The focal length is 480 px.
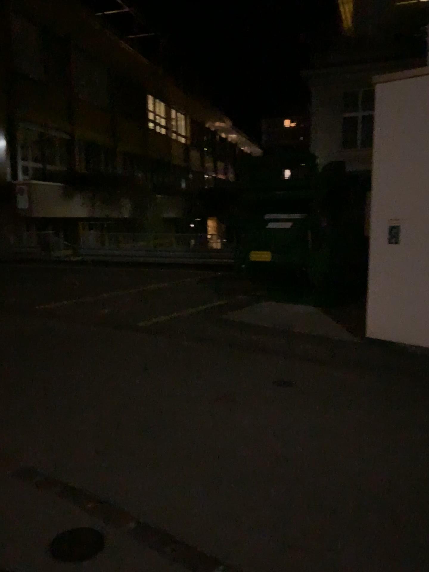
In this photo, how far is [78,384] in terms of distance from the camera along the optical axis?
15.4ft

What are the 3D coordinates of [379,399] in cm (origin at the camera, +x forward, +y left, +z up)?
(445, -155, -112)

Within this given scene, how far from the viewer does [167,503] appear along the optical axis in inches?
107

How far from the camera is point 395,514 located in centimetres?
269

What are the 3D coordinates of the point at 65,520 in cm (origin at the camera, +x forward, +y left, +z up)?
(254, 79, -128)

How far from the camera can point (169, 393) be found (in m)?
4.50

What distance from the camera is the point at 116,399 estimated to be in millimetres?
4301

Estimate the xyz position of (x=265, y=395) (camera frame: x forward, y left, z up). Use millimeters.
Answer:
(4500, -494, -1093)

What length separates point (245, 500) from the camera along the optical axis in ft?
9.09

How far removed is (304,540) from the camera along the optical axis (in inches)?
95.9

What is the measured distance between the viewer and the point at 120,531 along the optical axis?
2.46 metres

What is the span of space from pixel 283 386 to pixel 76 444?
215cm

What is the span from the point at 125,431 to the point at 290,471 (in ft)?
4.29

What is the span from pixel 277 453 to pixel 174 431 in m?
0.82

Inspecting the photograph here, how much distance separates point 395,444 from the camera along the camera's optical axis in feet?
11.6
